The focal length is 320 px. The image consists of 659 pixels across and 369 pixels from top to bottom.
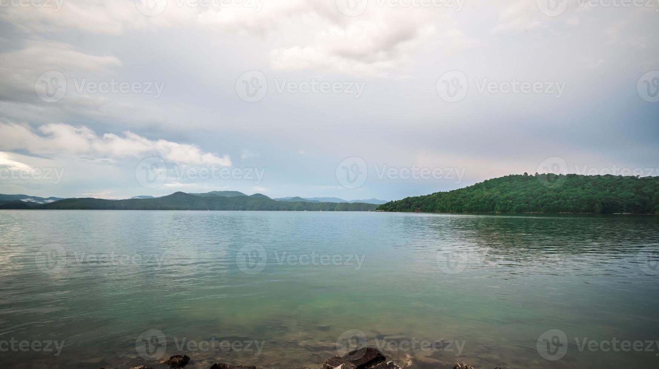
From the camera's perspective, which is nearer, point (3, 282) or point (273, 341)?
point (273, 341)

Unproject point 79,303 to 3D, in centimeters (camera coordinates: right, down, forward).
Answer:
(-1390, 660, 1780)

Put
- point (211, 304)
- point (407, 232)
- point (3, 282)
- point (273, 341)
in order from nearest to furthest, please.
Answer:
point (273, 341)
point (211, 304)
point (3, 282)
point (407, 232)

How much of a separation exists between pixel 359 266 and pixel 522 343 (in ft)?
59.7

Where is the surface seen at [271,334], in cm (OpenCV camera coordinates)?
(-250, 641, 1370)

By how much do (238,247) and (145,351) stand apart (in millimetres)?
32120

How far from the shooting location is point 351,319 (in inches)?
617

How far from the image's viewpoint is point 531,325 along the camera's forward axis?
14.8 m

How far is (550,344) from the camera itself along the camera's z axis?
42.1ft

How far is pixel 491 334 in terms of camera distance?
13.6m

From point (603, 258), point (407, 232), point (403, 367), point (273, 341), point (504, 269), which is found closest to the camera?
point (403, 367)

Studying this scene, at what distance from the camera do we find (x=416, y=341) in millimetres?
12938

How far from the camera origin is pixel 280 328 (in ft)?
47.4

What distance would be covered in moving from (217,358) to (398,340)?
6.98m

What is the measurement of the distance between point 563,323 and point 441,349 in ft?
24.4

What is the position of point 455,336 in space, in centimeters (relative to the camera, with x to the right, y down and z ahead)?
(531, 642, 1356)

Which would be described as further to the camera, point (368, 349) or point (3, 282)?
point (3, 282)

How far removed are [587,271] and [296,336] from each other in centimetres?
2686

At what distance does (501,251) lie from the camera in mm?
39688

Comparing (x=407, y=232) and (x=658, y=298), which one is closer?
(x=658, y=298)

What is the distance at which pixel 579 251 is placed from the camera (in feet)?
127

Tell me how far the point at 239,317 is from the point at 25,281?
727 inches

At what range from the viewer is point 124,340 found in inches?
506
